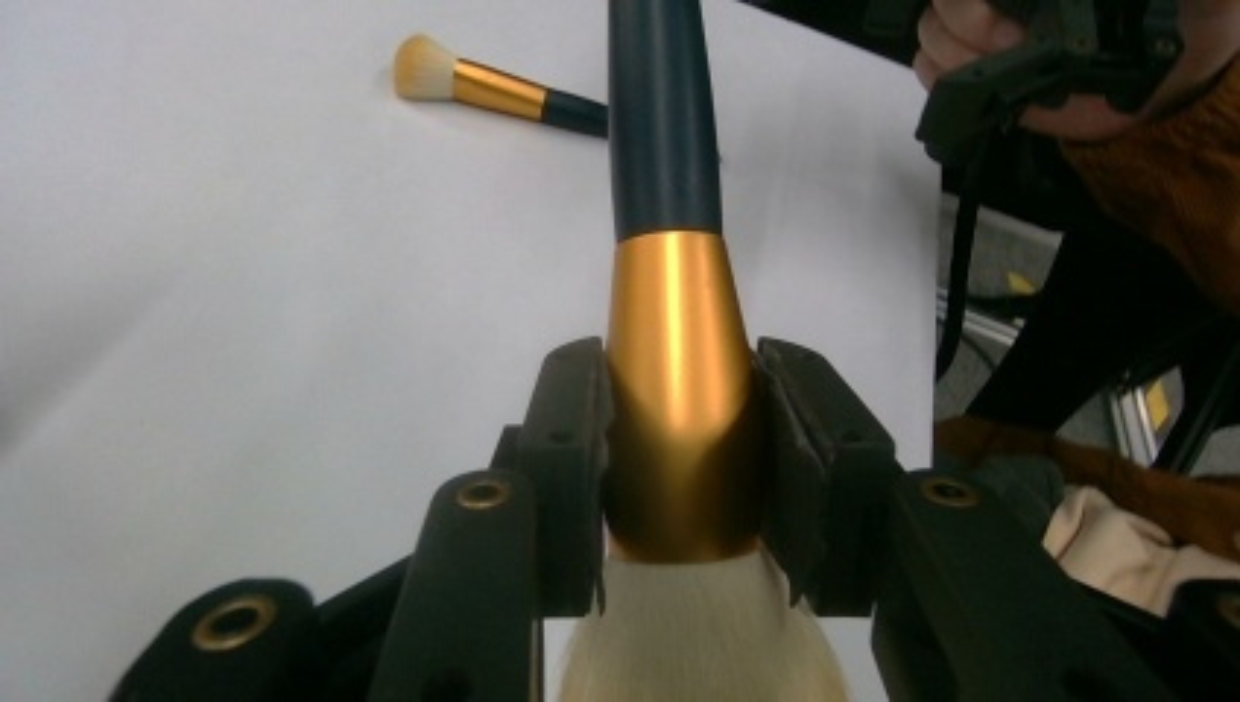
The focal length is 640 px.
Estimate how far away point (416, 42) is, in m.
0.31
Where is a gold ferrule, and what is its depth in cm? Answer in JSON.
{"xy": [682, 492], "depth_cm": 7.8}
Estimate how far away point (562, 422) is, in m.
0.07
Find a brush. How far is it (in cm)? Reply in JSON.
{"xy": [431, 74], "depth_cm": 30.9}
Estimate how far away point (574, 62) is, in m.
0.37
